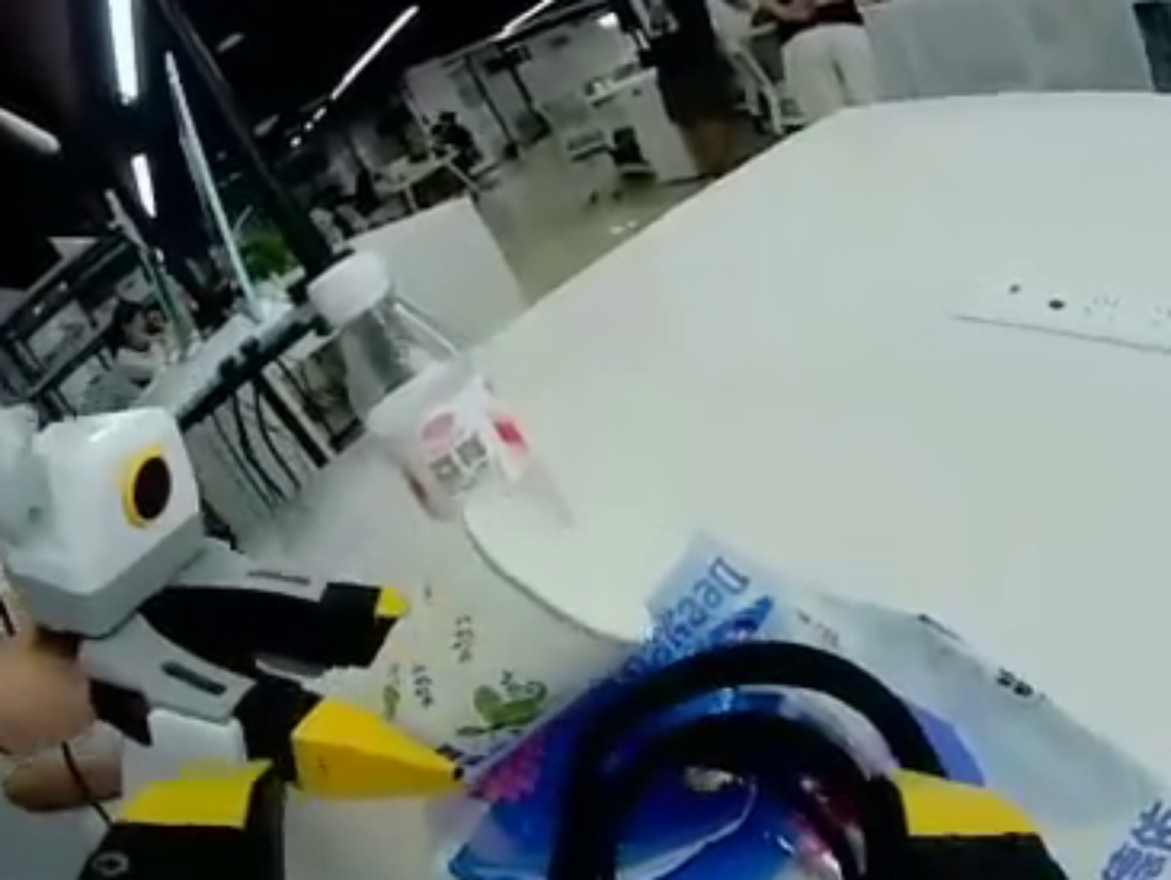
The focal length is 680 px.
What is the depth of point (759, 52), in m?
2.375
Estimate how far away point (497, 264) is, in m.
2.040
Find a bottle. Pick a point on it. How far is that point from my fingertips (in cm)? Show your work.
Where the fingertips would meet: pixel (624, 760), depth ≈ 12.8 cm
Bottle: pixel (427, 408), depth ≈ 26.2 cm
Ahead = object depth - fingertip depth = 26.2 - 12.8 = 13.4 cm
Right of the fingertips ≈ -6.7 cm
Down from the fingertips ≈ -8.6 cm
Straight-line distance = √(ahead² + right² + down²) = √(13.4² + (-6.7)² + (-8.6)²) = 17.3 cm
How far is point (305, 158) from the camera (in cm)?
454.6
